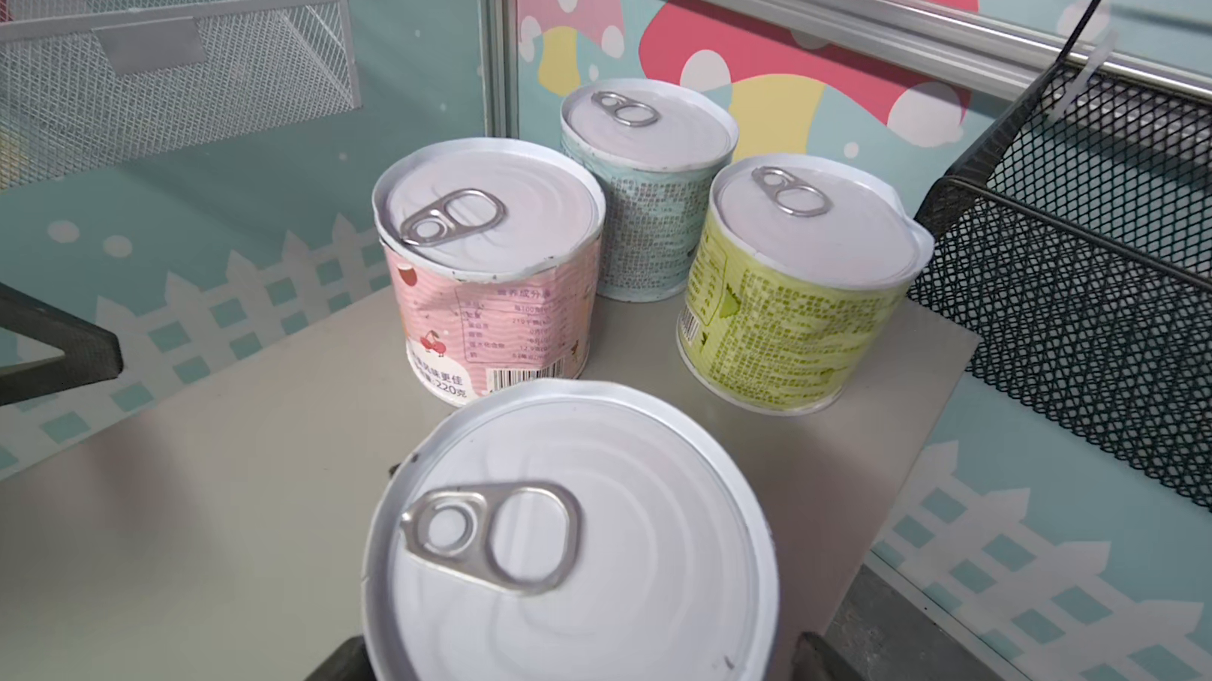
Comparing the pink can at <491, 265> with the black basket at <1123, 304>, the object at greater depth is the black basket.
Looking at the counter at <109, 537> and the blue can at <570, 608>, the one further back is the counter.
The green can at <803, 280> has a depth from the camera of 0.154 m.
